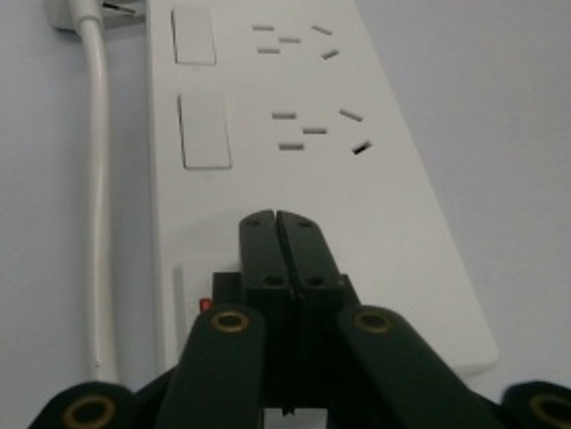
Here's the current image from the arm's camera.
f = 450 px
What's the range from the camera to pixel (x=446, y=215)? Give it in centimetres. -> Its depth is about 17.2 centimetres.
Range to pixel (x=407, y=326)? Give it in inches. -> About 2.8 inches.
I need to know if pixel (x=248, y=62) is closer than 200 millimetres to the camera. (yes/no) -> Yes.
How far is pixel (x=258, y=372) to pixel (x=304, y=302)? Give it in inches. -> They're about 0.7 inches apart.
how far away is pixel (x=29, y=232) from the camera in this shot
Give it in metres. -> Maybe 0.128 metres.
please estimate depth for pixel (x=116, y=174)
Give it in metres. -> Looks like 0.148 metres.
